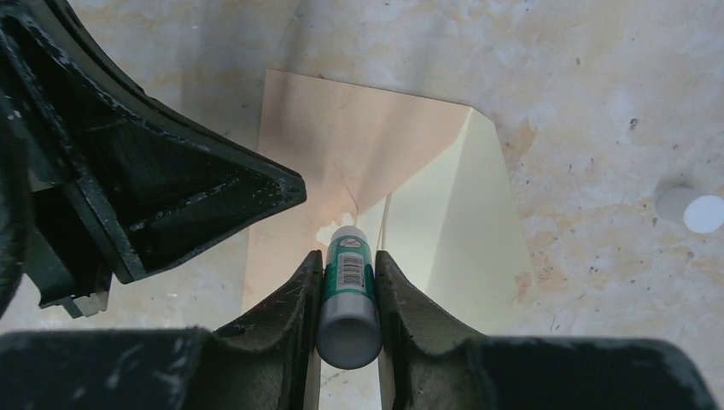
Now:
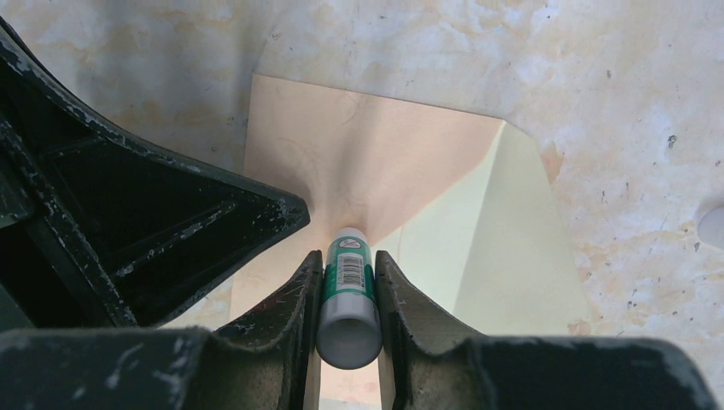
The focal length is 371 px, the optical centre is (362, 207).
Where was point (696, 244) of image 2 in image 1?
[654, 219]
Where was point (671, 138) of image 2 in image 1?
[633, 121]
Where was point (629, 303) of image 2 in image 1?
[591, 268]
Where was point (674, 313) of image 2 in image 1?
[632, 281]
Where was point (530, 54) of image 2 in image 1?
[510, 40]
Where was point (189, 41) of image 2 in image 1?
[232, 16]
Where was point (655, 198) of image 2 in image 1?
[617, 174]
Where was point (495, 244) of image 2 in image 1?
[472, 204]
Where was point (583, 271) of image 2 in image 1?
[550, 235]
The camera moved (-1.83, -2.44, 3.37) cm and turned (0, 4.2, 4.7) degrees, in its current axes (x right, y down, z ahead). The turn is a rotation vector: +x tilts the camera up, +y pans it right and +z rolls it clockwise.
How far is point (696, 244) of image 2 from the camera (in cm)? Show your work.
Match in image 1: (654, 219)
Lens distortion: small
Without the rotation = (654, 219) rotated by (0, -4.2, -4.7) degrees = (612, 197)
Parallax in x = 612 - 696 = -84 px
Pixels from centre = 612 - 362 = 250 px
Depth = (focal length · move right - pixels from centre · move ahead) / parallax = (371 · (-1.83) - 250 · 3.37) / (-84) = (-678.93 - 842.5) / (-84) = -1521.43 / (-84) = 18.1 cm
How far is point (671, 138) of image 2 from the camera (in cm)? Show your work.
Match in image 1: (633, 121)
Lens distortion: small
Without the rotation = (633, 121) rotated by (0, -4.2, -4.7) degrees = (586, 105)
Parallax in x = 586 - 671 = -85 px
Pixels from centre = 586 - 362 = 224 px
Depth = (focal length · move right - pixels from centre · move ahead) / parallax = (371 · (-1.83) - 224 · 3.37) / (-85) = (-678.93 - 754.88) / (-85) = -1433.81 / (-85) = 16.9 cm
